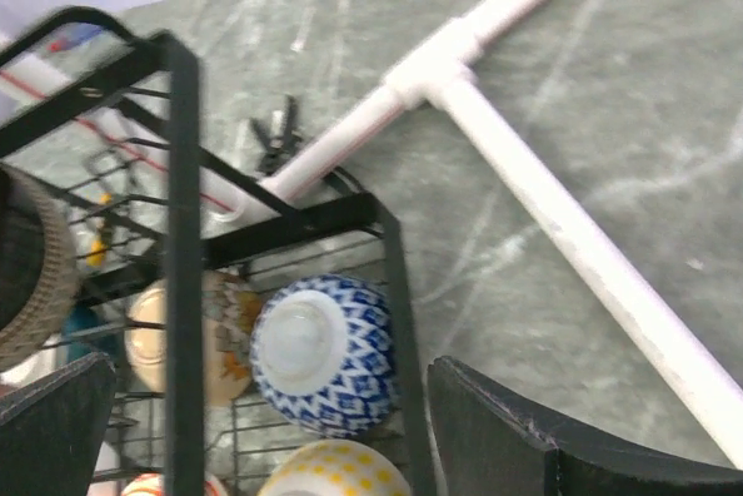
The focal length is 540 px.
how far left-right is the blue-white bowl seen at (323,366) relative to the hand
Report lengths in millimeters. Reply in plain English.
Measured sideways from the fingers, the position of the blue-white bowl seen at (323,366) is 25 millimeters right.

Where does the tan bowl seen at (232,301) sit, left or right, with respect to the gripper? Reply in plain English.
Compared with the jaws, the tan bowl seen at (232,301) is off to the left.

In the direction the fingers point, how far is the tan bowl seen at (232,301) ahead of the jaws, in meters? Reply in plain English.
In the gripper's forward direction, the gap from the tips to the tan bowl seen at (232,301) measures 0.180 meters.

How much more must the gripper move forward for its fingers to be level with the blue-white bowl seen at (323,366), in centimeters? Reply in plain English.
The approach-axis offset between the TCP and the blue-white bowl seen at (323,366) is 10.2 centimeters.

